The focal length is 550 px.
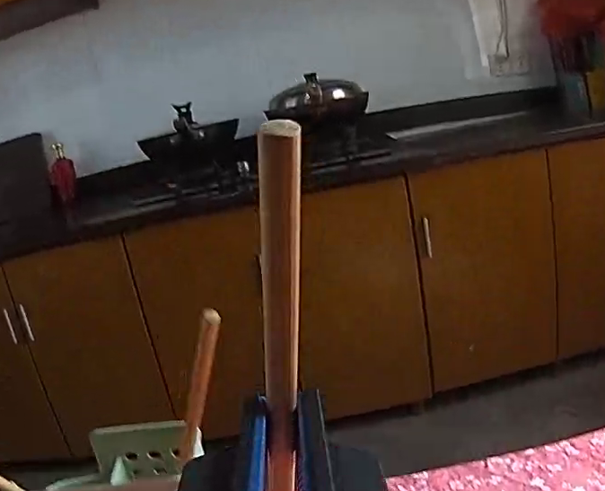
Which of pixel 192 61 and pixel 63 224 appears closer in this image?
pixel 63 224

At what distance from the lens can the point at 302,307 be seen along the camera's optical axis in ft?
4.927

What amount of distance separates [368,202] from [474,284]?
388 millimetres

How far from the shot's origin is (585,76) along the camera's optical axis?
1719mm

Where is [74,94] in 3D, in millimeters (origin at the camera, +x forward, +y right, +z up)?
(1864, -828, 560)

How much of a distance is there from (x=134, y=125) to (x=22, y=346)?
0.875 meters

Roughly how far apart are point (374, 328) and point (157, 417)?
69.4cm

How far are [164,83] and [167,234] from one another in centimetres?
72.2

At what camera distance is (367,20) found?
1858 mm

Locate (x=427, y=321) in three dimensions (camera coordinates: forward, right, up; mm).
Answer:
(1535, 355, -213)

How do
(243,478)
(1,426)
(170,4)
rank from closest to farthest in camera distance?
(243,478) < (1,426) < (170,4)

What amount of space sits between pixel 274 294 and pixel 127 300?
144.7 cm

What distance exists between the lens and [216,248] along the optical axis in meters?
1.444

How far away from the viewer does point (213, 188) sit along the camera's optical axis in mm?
1503

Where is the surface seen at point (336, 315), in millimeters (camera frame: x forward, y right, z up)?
(1514, 93, -191)

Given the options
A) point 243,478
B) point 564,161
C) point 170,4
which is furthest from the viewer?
point 170,4

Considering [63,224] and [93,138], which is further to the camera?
[93,138]

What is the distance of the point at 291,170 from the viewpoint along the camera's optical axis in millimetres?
93

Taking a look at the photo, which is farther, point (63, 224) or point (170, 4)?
point (170, 4)

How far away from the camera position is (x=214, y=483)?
0.290ft

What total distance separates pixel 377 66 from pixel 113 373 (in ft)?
4.432

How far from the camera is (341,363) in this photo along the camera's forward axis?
1.553 m

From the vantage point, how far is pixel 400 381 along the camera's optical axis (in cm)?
158.3
